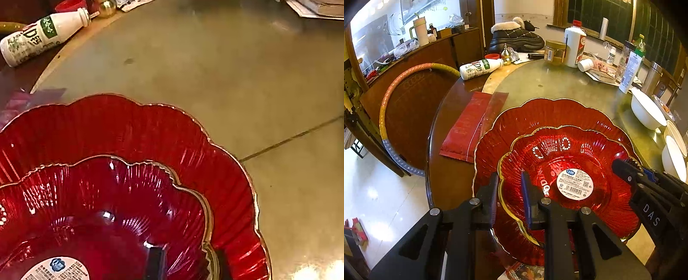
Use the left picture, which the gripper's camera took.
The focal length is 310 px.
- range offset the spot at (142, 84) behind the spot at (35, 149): 0.13 m
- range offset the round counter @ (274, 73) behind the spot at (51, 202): 0.13 m
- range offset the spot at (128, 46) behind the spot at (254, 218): 0.25 m
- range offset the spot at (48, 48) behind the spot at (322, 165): 0.21 m
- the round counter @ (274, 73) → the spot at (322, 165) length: 0.12 m
